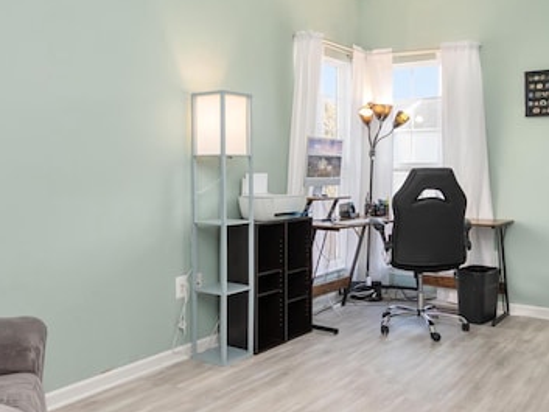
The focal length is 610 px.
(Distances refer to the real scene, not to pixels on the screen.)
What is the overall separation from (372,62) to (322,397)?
3221 millimetres

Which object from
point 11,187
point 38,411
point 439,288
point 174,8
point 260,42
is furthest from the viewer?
point 439,288

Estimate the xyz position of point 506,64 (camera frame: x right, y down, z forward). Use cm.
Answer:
(189, -115, 479)

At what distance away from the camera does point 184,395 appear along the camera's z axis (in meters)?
3.21

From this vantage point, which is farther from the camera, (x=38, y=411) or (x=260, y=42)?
(x=260, y=42)

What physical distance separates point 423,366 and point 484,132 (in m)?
2.12

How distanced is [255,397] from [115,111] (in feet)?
5.50

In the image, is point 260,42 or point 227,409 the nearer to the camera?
point 227,409

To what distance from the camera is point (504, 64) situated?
4.80m

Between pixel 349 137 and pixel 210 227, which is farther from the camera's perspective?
pixel 349 137

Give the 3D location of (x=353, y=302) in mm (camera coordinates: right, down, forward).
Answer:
(690, 825, 5276)

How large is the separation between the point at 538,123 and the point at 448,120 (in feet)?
2.32

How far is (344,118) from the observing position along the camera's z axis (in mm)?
5361

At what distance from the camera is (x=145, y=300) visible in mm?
3550

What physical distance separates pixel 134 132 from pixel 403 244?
6.39 ft

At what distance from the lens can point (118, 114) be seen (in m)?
3.32

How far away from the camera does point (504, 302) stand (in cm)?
481

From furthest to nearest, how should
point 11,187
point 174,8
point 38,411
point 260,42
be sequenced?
point 260,42 > point 174,8 > point 11,187 > point 38,411

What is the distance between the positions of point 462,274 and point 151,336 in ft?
7.66

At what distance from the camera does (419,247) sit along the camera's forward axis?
13.6ft

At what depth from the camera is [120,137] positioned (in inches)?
131

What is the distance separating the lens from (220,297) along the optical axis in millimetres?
4004

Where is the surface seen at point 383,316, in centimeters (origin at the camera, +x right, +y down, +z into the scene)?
(81, 81, 449)
